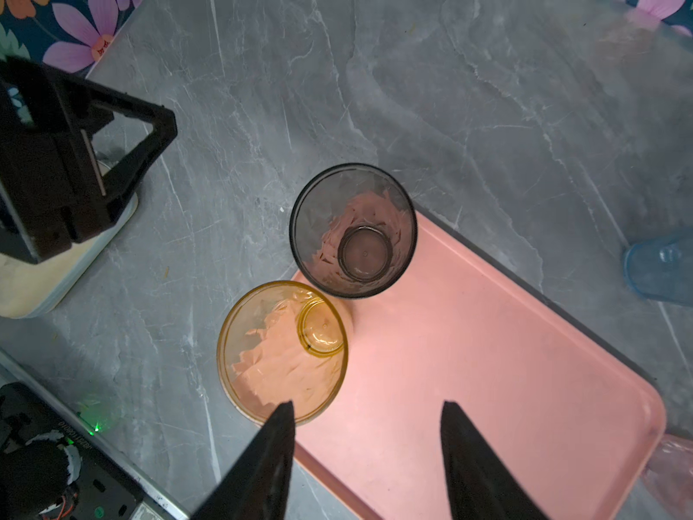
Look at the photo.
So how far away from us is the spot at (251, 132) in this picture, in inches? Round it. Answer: That's 14 inches.
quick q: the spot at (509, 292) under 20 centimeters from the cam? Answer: No
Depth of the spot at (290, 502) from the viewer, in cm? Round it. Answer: 31 centimeters.
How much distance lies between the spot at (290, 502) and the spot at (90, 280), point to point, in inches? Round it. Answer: roughly 13 inches
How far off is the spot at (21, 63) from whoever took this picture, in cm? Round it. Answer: Around 11 centimeters.
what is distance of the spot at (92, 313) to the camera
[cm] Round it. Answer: Estimated at 35 centimeters.
